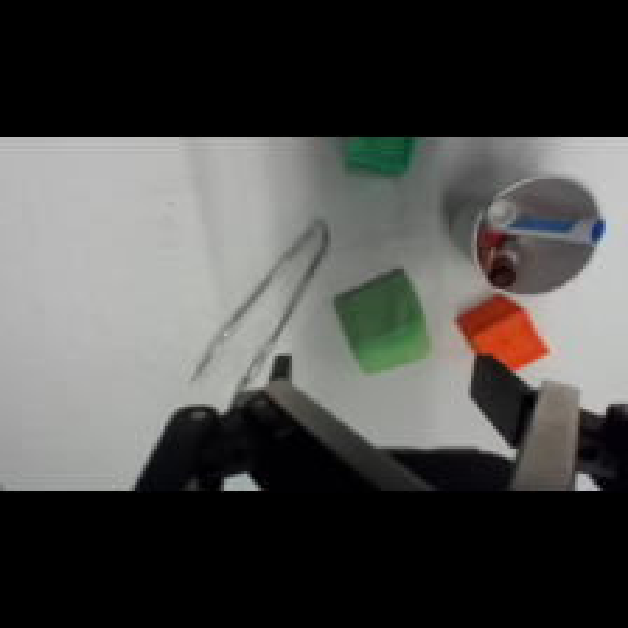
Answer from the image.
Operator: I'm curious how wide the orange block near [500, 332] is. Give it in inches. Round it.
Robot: 2 in
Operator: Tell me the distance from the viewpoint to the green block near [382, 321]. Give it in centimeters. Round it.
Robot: 36 cm
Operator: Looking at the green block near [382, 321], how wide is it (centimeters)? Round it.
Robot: 8 cm
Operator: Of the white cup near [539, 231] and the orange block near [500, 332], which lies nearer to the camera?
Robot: The white cup
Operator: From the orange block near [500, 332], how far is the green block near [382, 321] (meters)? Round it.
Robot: 0.12 m
